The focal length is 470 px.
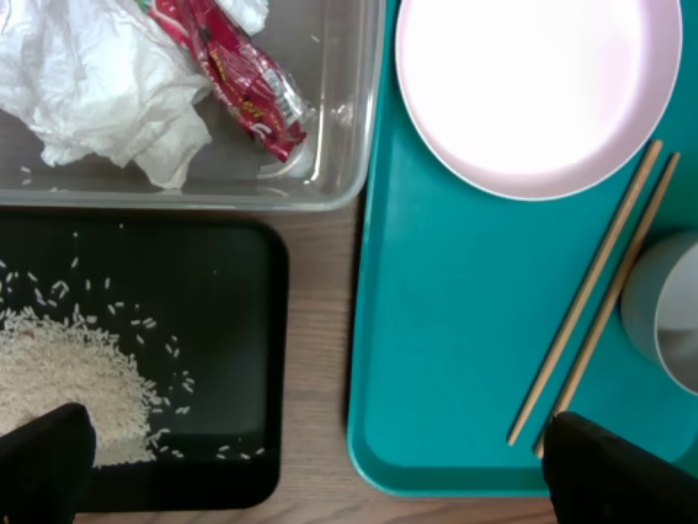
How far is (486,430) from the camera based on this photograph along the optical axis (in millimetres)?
360

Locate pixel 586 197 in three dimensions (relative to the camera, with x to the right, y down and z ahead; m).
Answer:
(0.167, -0.046, 0.342)

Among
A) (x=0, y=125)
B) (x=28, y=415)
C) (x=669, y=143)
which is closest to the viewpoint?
(x=0, y=125)

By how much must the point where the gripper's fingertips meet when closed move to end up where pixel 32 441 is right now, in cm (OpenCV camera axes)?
(-4.5, -0.5, -2.2)

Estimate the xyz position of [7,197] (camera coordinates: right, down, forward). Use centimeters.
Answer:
(-17.0, -3.2, 22.4)

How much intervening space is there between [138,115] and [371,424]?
9.99 inches

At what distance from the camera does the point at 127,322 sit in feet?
0.995

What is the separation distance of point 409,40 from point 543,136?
11.1 cm

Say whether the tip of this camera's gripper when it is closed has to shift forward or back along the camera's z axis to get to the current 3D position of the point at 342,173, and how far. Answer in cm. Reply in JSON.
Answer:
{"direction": "forward", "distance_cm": 12.7}

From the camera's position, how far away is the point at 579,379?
1.181 ft

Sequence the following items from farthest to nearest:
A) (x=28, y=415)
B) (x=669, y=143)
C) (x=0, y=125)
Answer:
(x=669, y=143), (x=28, y=415), (x=0, y=125)

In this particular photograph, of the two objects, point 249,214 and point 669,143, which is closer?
point 249,214

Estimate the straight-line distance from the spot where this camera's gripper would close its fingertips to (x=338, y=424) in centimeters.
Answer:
26.2

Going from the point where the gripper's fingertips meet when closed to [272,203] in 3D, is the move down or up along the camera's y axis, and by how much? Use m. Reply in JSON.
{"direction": "up", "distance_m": 0.065}

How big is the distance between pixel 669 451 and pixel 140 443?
409 mm

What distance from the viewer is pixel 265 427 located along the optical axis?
0.333 m

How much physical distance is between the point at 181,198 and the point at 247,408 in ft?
0.536

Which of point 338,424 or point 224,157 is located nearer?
point 224,157

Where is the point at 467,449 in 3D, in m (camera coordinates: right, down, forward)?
(0.089, 0.141, 0.360)

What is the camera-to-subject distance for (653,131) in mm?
341

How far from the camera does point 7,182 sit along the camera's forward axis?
0.274 meters

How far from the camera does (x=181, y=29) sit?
0.242 meters

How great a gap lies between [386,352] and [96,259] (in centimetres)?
20.4

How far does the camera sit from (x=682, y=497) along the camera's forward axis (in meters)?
0.065

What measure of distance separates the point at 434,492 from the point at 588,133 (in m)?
0.276

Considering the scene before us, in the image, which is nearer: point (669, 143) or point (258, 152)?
point (258, 152)

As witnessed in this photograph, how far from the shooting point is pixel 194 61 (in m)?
0.245
